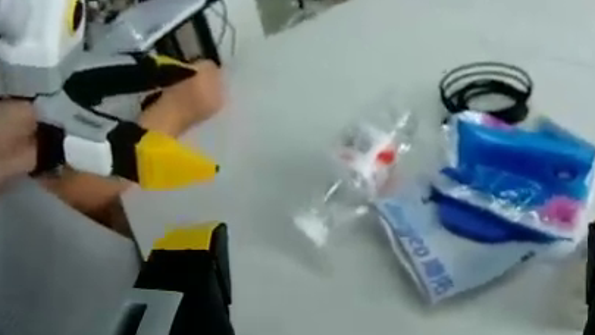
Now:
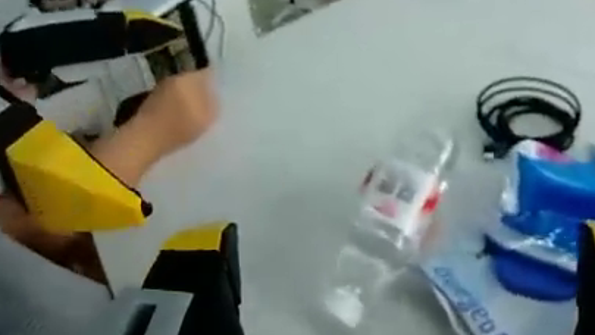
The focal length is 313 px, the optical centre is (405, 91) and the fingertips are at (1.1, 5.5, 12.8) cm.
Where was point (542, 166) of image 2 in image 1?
[481, 130]
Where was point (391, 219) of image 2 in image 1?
[351, 164]
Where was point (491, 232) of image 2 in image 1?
[435, 182]
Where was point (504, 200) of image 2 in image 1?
[448, 157]
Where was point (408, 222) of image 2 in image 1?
[366, 168]
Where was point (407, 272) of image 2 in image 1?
[367, 210]
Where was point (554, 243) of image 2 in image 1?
[488, 192]
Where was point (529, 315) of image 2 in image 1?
[462, 249]
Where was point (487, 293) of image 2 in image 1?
[427, 228]
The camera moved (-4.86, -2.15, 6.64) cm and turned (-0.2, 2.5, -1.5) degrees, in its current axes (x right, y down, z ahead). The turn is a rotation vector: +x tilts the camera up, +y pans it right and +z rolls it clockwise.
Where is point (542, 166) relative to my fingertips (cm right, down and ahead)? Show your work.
Match in image 1: (481, 130)
Lens distortion: too large to triangulate
Depth by eye ≈ 20.3 cm
Right of the camera ≈ 9.8 cm
Down from the camera ≈ 5.4 cm
From the fingertips = (right, down, depth) - fingertips = (9.8, 5.4, 20.3) - (1.1, 5.5, 12.8) = (8.7, -0.1, 7.5) cm
Would closing now pinch that exact spot? no
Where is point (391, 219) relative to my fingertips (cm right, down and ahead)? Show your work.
Match in image 1: (351, 164)
Lens distortion: too large to triangulate
Depth by eye ≈ 17.9 cm
Right of the camera ≈ -0.9 cm
Down from the camera ≈ 7.8 cm
From the fingertips = (right, down, depth) - fingertips = (-0.9, 7.8, 17.9) - (1.1, 5.5, 12.8) = (-2.0, 2.3, 5.1) cm
Would closing now pinch that exact spot? no
